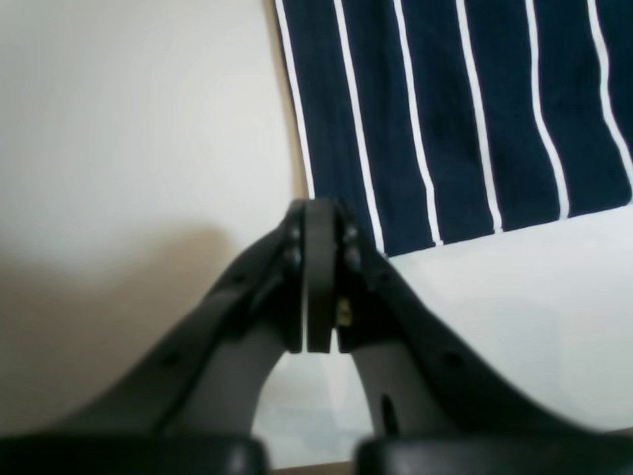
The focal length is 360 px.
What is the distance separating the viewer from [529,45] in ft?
0.48

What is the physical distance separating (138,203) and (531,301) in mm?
187

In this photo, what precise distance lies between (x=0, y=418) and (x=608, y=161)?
13.19 inches

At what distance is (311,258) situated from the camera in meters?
0.10

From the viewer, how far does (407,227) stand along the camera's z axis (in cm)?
16.1

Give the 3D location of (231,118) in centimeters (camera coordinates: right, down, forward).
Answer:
(-4.0, -5.5, 16.6)

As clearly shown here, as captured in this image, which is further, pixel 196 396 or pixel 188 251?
pixel 188 251

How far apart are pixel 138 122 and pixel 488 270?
176mm

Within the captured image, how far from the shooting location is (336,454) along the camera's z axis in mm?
170

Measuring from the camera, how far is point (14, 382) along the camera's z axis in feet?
0.64

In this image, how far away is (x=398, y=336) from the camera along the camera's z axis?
0.226 feet

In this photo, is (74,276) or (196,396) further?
(74,276)

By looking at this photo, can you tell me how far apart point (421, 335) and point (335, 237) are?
0.141 ft

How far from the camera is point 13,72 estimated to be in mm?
182

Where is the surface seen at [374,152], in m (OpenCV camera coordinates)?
(0.026, -0.038, 0.159)

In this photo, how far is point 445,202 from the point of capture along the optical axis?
159 millimetres
